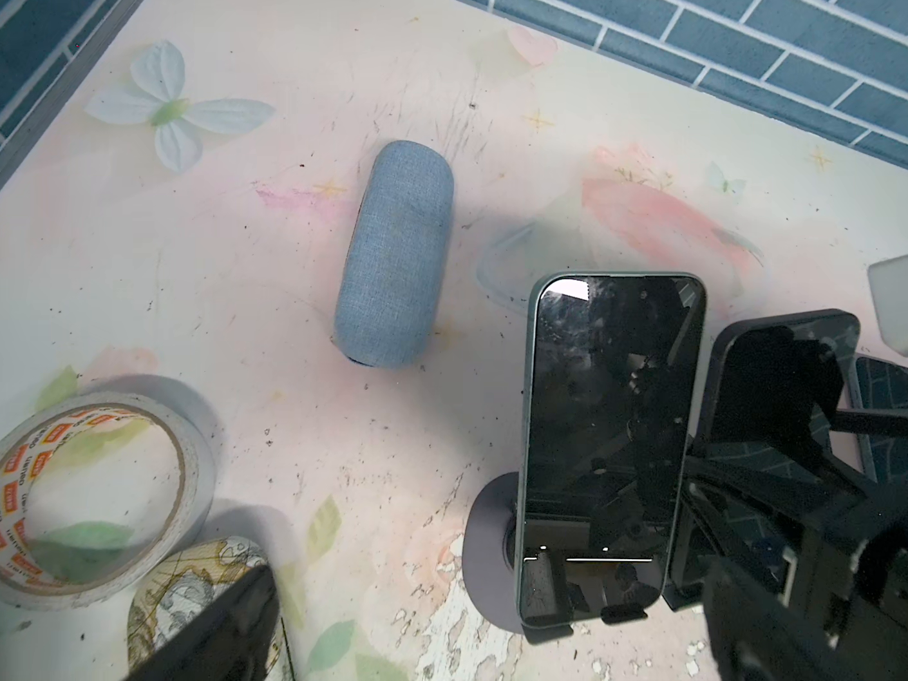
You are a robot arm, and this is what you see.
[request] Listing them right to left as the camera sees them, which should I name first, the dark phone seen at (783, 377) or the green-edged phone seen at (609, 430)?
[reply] The dark phone
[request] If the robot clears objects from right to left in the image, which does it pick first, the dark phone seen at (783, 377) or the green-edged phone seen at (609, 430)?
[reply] The dark phone
